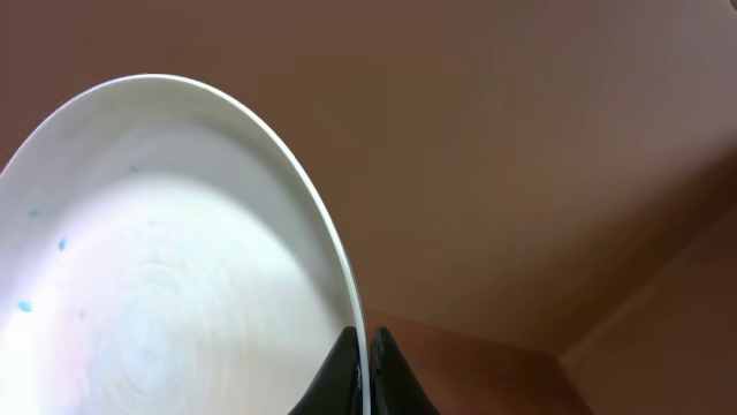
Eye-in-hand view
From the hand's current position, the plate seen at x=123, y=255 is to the left.
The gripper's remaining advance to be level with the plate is 4.1 cm.
